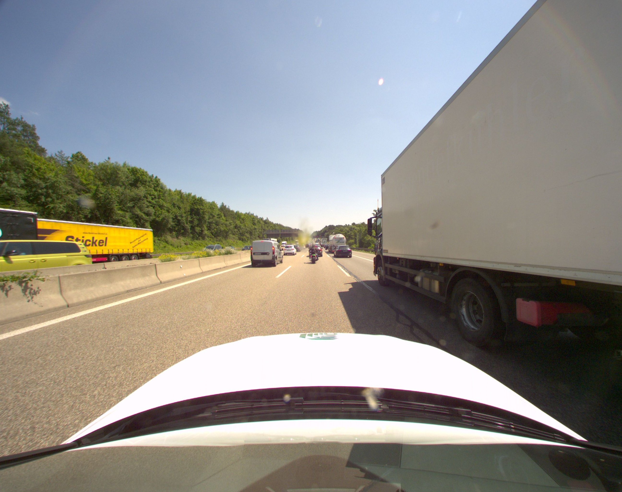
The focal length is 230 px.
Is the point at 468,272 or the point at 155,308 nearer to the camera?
the point at 468,272

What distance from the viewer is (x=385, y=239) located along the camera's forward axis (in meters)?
7.65

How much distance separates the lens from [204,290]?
8.14m

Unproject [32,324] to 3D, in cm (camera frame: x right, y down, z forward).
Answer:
(-574, 160, 472)

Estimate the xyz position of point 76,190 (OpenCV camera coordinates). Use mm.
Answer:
(-36801, -8192, 35854)

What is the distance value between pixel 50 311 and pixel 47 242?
255 inches

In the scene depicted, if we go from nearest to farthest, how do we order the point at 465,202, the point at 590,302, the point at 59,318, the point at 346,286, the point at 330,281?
1. the point at 590,302
2. the point at 465,202
3. the point at 59,318
4. the point at 346,286
5. the point at 330,281

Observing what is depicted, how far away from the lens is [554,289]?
2.67 metres

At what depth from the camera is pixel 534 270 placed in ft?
7.92

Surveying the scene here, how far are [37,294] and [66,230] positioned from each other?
2081 cm

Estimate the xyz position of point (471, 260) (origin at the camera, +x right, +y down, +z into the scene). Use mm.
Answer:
(2284, 234, 3412)

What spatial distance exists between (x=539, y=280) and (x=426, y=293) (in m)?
2.41

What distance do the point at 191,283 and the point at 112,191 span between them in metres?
44.5

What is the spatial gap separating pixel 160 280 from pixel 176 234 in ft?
194

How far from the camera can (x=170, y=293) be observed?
24.8ft

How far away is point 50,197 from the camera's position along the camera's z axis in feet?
106

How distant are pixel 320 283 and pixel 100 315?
254 inches

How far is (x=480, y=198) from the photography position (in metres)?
3.21

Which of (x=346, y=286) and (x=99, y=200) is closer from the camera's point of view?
(x=346, y=286)

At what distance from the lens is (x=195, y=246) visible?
62527 mm

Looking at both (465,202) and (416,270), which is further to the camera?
(416,270)

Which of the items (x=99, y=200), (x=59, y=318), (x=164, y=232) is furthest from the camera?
(x=164, y=232)

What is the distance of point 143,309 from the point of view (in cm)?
567
